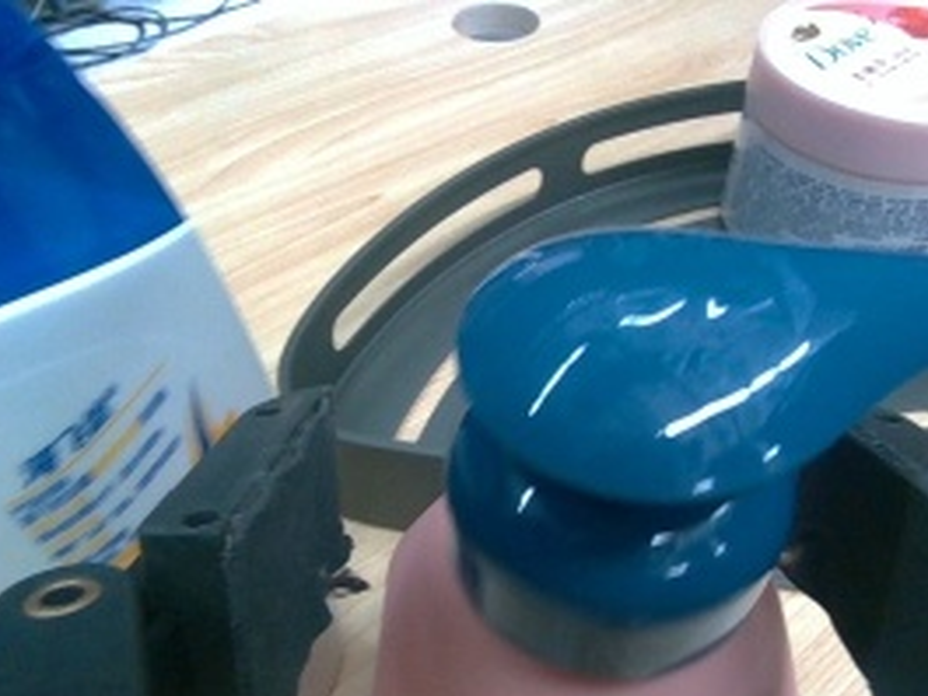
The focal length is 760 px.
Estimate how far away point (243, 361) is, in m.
0.123
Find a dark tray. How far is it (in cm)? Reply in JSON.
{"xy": [376, 368], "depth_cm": 26.0}
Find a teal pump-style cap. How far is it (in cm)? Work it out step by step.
Location: (681, 354)
Edges: (703, 649), (734, 237)
Size in the image = sqrt((734 - 703)**2 + (649 - 237)**2) = 413 px
Actual size ~ 3.8 cm
Distance from the camera = focal length * actual size / size in the image = 760 * 3.8 / 413 = 7.0 cm
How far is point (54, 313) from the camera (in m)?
0.081
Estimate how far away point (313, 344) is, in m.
0.227
